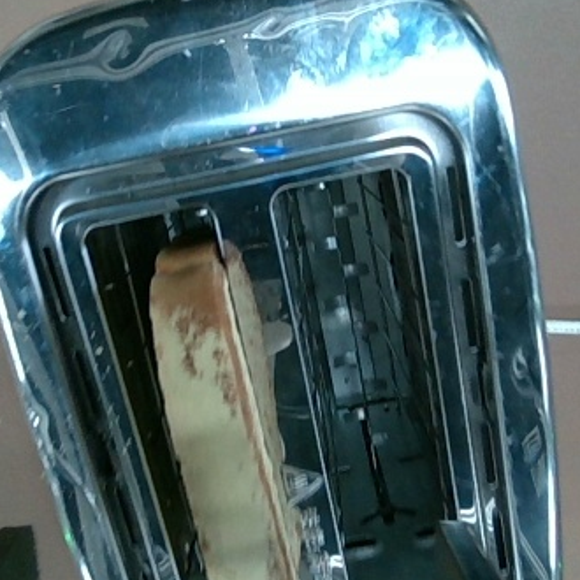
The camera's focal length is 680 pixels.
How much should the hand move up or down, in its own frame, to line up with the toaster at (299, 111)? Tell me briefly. Move the gripper 103 mm up.
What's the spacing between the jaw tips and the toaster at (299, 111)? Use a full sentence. The distance separating the toaster from the fingertips is 106 mm.
